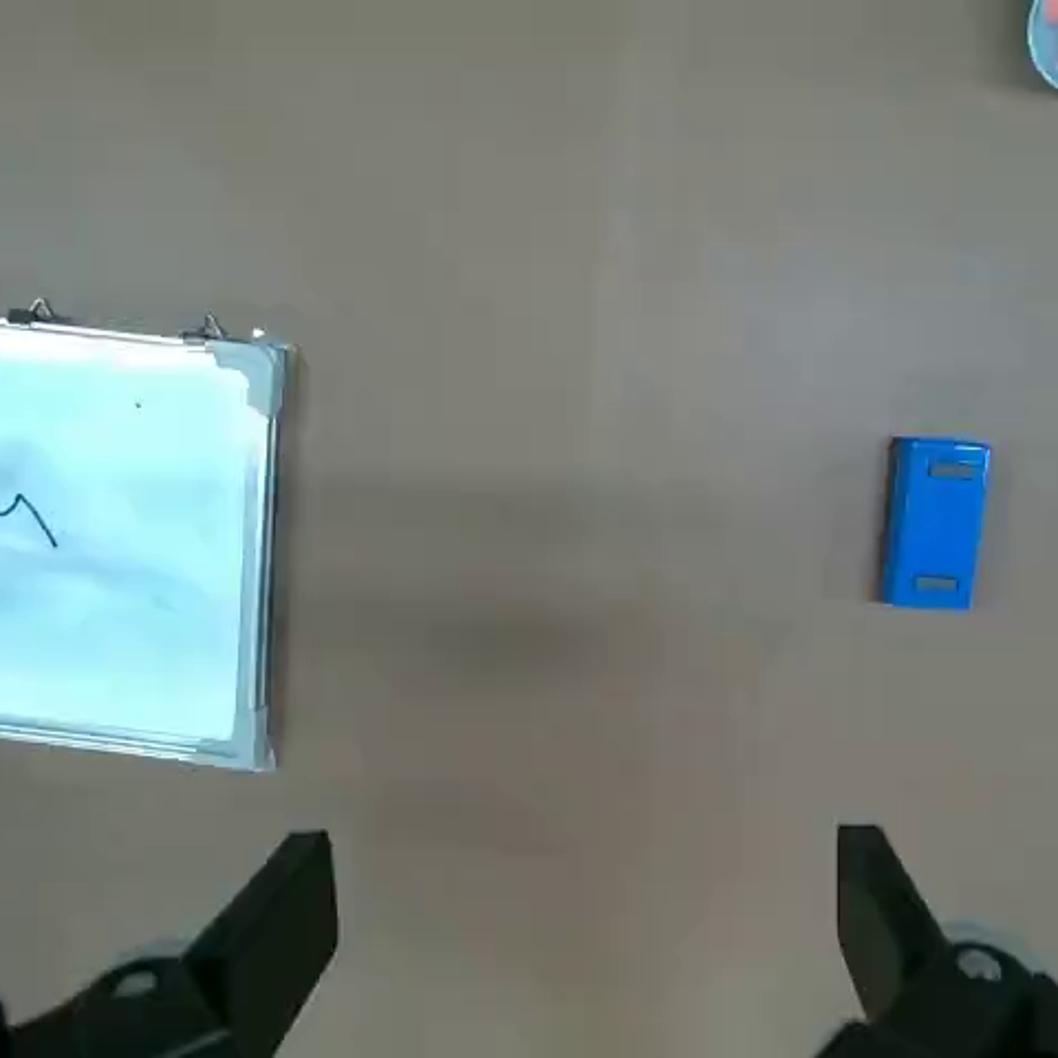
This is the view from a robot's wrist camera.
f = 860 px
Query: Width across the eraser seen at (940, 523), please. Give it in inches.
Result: The eraser seen at (940, 523): about 2.3 in.
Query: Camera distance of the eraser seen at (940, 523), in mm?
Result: Around 538 mm.
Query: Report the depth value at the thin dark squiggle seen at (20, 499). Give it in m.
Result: It's about 0.581 m away.
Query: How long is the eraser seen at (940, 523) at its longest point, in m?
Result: 0.111 m or so.
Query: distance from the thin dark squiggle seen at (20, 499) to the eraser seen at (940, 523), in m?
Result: Around 0.616 m.
